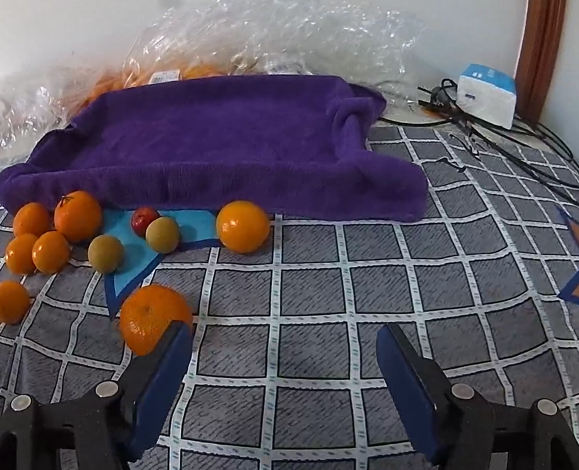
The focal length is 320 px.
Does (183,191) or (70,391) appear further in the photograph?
(183,191)

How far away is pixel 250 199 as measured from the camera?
0.748 feet

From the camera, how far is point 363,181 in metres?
0.214

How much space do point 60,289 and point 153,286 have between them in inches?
3.64

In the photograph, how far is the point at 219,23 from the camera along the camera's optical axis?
0.402 m

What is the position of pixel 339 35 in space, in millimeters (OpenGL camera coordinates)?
(72, 285, -385)

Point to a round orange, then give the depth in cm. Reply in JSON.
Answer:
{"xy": [154, 315], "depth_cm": 14.5}

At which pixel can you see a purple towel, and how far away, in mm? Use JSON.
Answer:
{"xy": [215, 141], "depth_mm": 303}

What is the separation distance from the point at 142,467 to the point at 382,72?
504 mm

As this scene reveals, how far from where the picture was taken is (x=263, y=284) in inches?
7.49

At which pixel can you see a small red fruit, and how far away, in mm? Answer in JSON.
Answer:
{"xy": [143, 218], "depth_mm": 210}

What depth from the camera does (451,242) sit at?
20.7cm

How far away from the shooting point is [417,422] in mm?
66

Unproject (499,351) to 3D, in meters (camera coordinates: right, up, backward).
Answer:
(0.124, -0.067, -0.148)

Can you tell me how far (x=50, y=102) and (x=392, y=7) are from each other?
55.8cm

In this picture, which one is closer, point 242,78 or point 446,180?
point 446,180

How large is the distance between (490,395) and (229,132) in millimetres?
316

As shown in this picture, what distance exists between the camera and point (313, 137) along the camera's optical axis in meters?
0.301

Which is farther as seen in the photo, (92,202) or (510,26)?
(510,26)

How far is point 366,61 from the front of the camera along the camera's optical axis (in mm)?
406
